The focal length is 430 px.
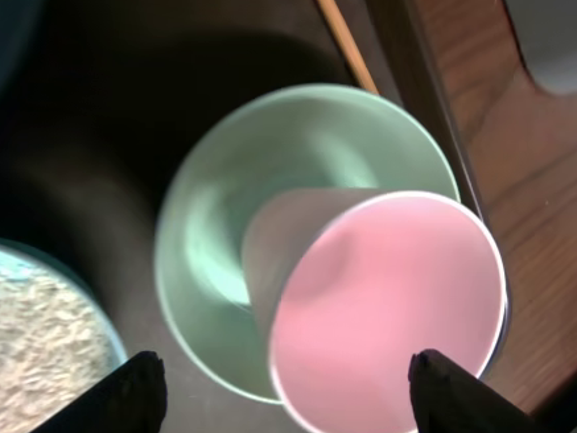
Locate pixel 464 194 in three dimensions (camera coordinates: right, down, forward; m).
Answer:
(0.088, -0.011, 0.216)

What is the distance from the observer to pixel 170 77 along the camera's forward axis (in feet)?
0.57

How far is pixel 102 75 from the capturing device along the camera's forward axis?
0.17 m

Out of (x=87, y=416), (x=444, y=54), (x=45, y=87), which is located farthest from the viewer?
(x=444, y=54)

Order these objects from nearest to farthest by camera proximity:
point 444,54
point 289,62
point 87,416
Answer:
point 87,416 < point 289,62 < point 444,54

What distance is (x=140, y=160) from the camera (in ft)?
0.57

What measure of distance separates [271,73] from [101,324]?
12.6 centimetres

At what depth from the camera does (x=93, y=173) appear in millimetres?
171

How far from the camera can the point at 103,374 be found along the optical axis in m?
0.17

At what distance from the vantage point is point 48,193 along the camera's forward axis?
0.17 metres

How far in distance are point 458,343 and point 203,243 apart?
107 mm

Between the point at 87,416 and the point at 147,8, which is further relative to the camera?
the point at 147,8

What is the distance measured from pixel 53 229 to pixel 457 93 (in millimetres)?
195

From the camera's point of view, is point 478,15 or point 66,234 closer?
point 66,234

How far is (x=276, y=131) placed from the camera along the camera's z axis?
0.600 feet

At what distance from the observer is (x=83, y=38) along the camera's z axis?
0.16m

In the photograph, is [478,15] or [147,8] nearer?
[147,8]

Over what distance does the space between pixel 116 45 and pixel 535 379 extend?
0.964 feet

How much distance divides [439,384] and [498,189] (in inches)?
7.05

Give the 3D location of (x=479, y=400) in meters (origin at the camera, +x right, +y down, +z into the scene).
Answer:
(0.031, 0.029, 0.068)

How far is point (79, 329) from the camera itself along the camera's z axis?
0.566 feet

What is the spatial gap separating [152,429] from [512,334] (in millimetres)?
230

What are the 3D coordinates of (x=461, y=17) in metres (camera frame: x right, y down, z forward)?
(0.084, -0.096, 0.208)
